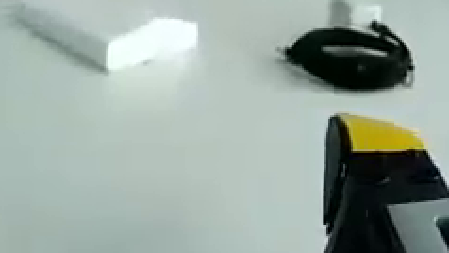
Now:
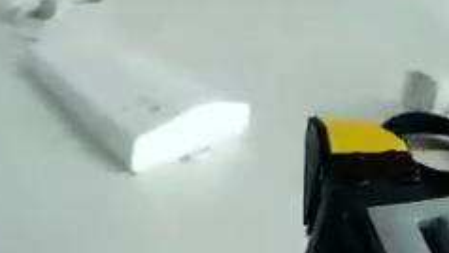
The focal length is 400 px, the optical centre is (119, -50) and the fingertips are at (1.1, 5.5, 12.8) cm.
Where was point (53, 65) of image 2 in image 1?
[38, 11]
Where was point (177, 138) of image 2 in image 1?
[142, 46]
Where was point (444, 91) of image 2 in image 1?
[358, 11]
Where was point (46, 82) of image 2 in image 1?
[32, 25]
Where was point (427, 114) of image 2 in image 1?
[345, 30]
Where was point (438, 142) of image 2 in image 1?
[357, 52]
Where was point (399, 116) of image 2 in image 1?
[319, 30]
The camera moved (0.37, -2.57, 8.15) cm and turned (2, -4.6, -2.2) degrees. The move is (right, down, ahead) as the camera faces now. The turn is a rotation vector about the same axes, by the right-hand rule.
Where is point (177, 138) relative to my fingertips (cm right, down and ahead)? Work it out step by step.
In image 1: (142, 46)
Lens distortion: too large to triangulate
Estimated depth ≈ 22.1 cm
Right of the camera ≈ 3.5 cm
Down from the camera ≈ 11.3 cm
Offset = (right, down, depth) − fingertips = (3.5, 11.3, 22.1) − (1.1, 5.5, 12.8) = (2.4, 5.8, 9.3) cm
Between the fingers? no
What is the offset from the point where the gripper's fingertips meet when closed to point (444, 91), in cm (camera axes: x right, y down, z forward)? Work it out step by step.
In image 1: (358, 11)
Lens distortion: too large to triangulate
Estimated depth ≈ 19.4 cm
Right of the camera ≈ 22.3 cm
Down from the camera ≈ 9.7 cm
Offset = (right, down, depth) − fingertips = (22.3, 9.7, 19.4) − (1.1, 5.5, 12.8) = (21.2, 4.2, 6.6) cm
Between the fingers? no
